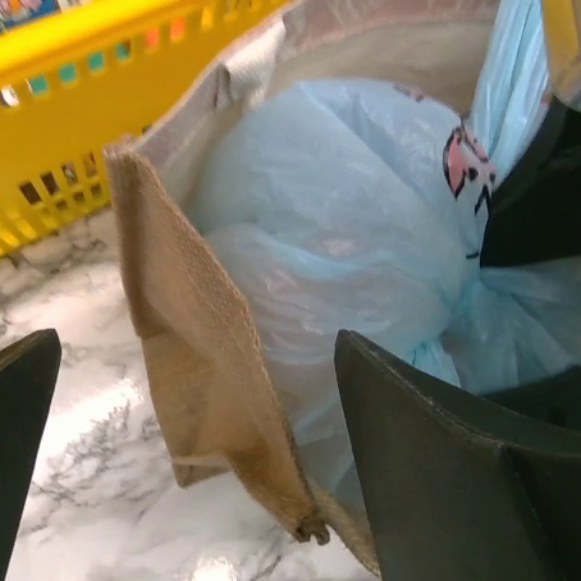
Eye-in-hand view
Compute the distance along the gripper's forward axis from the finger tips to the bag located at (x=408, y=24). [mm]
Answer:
170 millimetres ahead.
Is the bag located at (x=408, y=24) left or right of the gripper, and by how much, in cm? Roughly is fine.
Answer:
Roughly 10 centimetres right.
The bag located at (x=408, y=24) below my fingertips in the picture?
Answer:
No.
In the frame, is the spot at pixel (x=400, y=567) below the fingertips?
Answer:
Yes.
